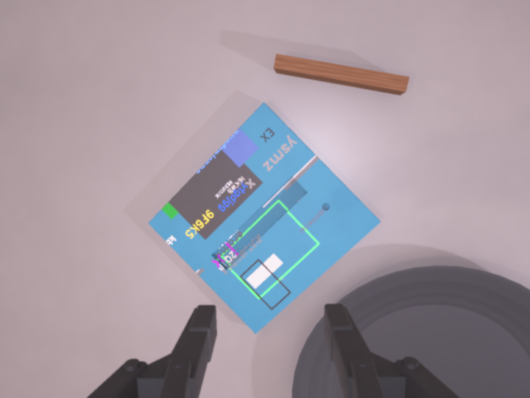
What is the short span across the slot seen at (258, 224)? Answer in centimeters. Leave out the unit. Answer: 1.8
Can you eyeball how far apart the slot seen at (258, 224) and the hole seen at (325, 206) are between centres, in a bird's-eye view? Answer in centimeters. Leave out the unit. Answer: 5.7
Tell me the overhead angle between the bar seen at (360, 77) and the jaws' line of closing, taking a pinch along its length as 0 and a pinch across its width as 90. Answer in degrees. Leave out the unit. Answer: 12
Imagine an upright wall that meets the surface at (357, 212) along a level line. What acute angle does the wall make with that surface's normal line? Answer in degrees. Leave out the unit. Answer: 0
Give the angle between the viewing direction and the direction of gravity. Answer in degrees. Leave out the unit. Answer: 11
